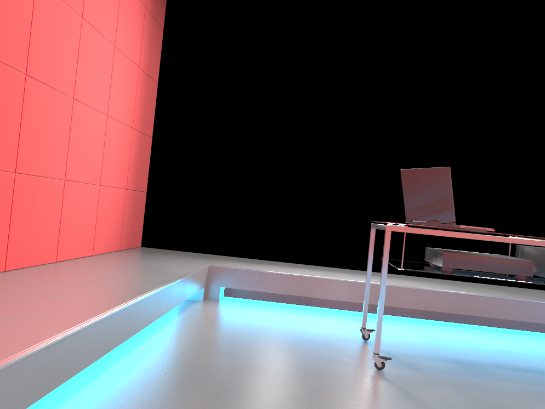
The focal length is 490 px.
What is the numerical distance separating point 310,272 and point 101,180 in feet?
5.57

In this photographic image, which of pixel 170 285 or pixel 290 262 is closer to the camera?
pixel 170 285

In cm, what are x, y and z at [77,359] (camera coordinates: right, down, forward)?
(-62, 50, 155)

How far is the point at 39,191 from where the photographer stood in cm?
269

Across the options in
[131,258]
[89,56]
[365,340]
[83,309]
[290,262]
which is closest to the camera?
[83,309]

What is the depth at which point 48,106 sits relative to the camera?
269 cm

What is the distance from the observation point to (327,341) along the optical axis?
2.70 m

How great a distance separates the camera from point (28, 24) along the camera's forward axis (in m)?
2.44

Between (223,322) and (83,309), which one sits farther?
(223,322)

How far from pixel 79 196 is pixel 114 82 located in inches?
36.0

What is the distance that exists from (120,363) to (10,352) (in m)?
0.79

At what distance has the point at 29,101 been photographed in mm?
2513

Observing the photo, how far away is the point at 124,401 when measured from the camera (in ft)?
5.34

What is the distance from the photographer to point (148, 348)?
224cm

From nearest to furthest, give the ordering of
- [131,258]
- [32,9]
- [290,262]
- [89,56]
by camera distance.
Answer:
1. [32,9]
2. [89,56]
3. [131,258]
4. [290,262]

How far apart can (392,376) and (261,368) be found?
60 cm

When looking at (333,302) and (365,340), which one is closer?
(365,340)

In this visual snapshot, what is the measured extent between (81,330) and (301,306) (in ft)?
7.52

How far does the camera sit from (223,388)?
1832 mm

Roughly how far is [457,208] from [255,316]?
2.14 metres

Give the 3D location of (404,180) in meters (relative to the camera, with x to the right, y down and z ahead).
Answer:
(0.69, -0.13, 2.55)

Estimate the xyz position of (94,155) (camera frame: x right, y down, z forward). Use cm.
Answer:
(-121, -33, 331)

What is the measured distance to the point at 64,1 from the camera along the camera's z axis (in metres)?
2.75
